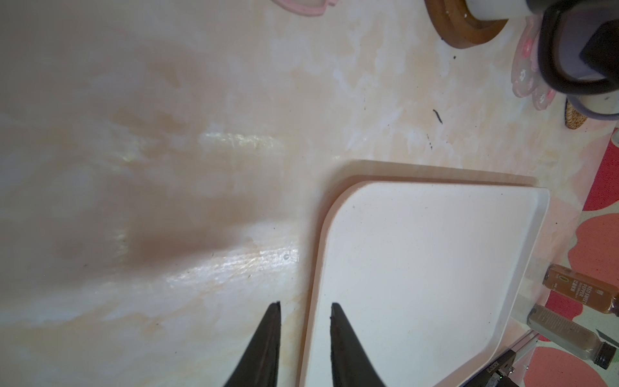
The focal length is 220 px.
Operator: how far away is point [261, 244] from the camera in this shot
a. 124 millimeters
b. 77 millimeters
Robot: a
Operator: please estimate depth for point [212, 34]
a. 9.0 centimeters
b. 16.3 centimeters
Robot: a
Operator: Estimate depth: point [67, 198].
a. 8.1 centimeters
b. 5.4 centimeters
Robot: a
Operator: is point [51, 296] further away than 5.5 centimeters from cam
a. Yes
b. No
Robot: a
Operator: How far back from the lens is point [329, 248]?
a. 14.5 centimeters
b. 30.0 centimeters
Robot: a
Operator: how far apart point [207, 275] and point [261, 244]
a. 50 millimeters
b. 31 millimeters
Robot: b
